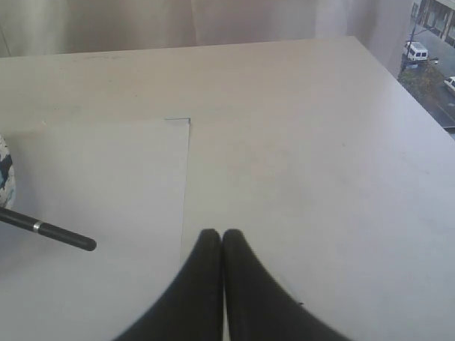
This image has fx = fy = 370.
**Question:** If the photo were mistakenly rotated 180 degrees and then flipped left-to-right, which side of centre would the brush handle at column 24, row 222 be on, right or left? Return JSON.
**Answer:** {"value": "left"}

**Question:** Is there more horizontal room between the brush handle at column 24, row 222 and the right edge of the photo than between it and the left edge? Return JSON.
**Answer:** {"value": "yes"}

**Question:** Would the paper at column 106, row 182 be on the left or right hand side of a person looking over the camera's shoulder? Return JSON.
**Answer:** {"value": "left"}

